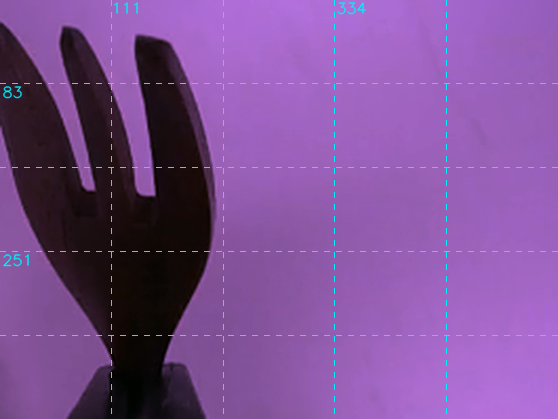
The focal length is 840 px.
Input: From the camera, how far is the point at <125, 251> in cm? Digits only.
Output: 13.2
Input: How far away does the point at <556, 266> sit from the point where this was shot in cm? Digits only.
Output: 29.4
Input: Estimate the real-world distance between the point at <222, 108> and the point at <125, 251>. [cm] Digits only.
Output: 15.3
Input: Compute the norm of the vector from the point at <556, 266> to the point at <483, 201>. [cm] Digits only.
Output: 3.4
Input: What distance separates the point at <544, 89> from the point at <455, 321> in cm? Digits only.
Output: 8.2
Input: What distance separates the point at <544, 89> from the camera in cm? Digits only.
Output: 28.7
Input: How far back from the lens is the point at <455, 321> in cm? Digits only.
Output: 29.4
